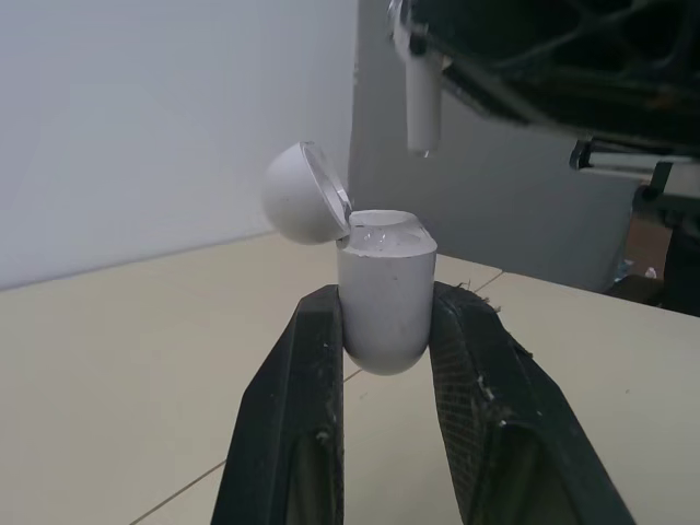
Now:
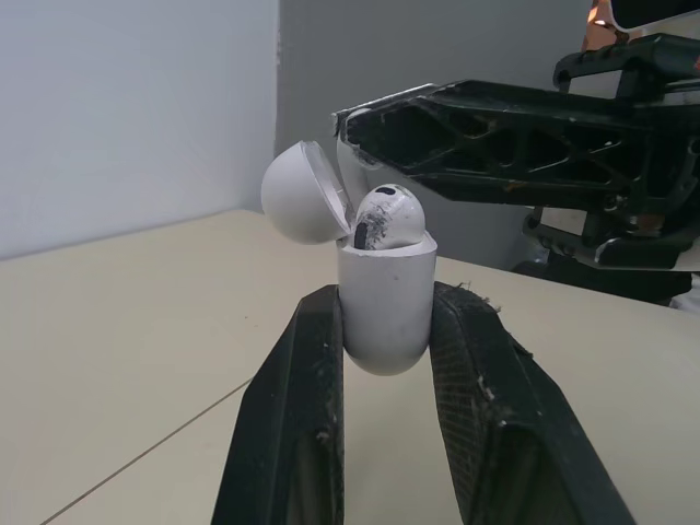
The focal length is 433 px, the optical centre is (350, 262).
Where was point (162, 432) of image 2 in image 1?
hidden
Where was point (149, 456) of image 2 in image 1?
hidden
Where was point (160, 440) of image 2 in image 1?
hidden
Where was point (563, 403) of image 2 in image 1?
on the gripper
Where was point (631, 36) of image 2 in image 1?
out of view
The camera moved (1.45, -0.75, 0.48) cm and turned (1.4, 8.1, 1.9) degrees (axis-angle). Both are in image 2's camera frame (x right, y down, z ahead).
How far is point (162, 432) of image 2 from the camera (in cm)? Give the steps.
Match in image 1: hidden, so can't triangulate
Depth by eye ≈ 26.1 cm
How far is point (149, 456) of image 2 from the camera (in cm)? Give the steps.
Match in image 1: hidden, so can't triangulate
Depth by eye ≈ 24.3 cm
